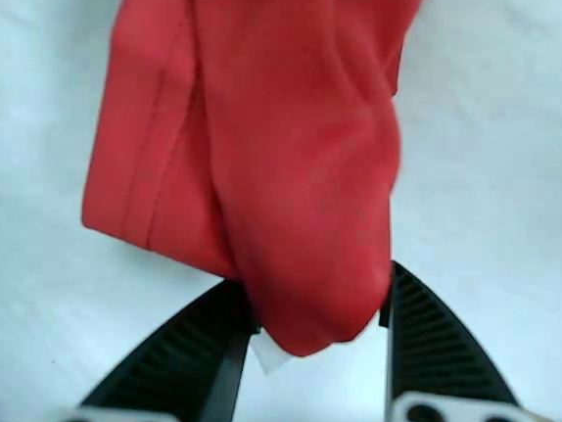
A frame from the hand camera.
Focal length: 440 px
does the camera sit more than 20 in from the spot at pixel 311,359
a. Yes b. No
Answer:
b
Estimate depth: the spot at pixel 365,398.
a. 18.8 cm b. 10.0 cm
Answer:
a
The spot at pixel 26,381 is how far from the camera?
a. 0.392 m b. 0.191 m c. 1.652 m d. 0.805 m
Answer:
b
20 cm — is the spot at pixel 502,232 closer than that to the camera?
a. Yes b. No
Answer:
a
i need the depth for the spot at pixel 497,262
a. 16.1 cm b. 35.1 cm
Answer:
a
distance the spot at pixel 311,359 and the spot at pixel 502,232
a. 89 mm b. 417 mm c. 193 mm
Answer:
a
